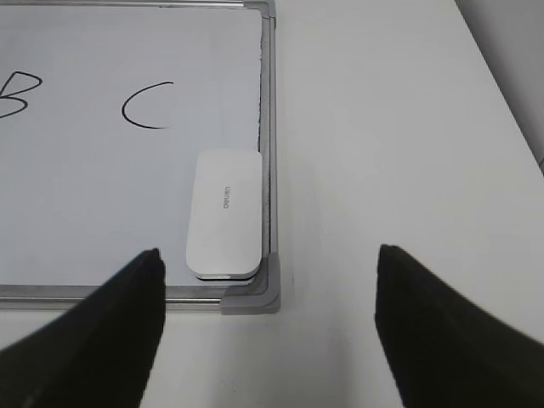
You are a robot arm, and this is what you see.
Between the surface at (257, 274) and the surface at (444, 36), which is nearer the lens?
The surface at (257, 274).
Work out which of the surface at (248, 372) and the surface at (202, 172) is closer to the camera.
The surface at (248, 372).
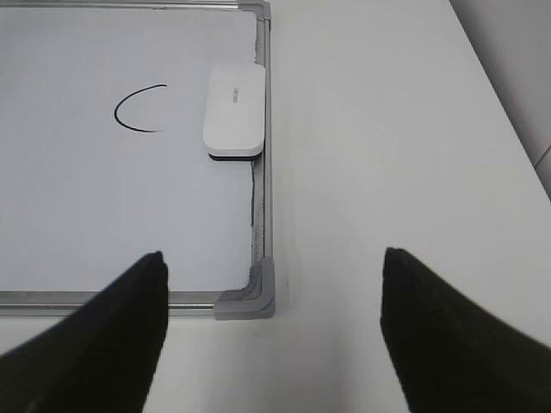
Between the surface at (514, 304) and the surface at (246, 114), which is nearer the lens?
The surface at (514, 304).
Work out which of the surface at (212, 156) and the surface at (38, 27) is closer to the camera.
The surface at (212, 156).
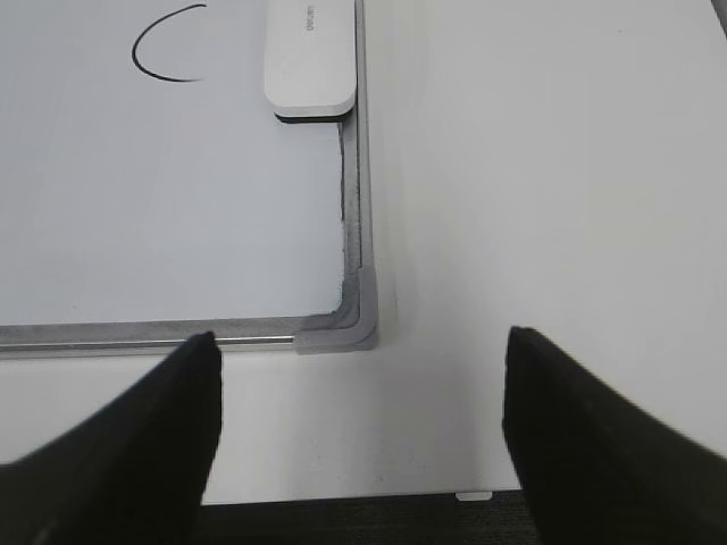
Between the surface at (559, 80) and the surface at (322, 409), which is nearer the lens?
The surface at (322, 409).
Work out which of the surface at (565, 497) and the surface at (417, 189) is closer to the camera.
The surface at (565, 497).
